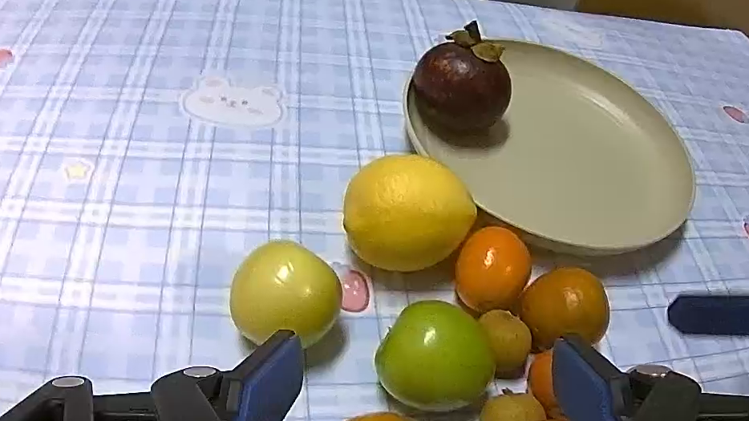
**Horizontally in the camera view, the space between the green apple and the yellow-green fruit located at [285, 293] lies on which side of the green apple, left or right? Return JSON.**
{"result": "left"}

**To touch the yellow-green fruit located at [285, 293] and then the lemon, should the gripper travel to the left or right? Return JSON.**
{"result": "right"}

